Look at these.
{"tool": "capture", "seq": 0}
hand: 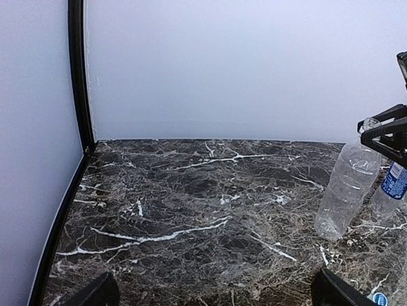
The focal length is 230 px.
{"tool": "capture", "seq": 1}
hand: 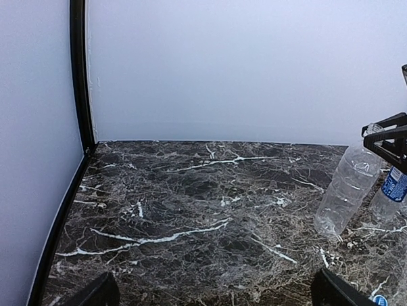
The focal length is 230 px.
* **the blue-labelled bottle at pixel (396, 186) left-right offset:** right 358 millimeters
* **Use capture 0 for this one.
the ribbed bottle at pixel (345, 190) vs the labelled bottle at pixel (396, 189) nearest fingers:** the ribbed bottle
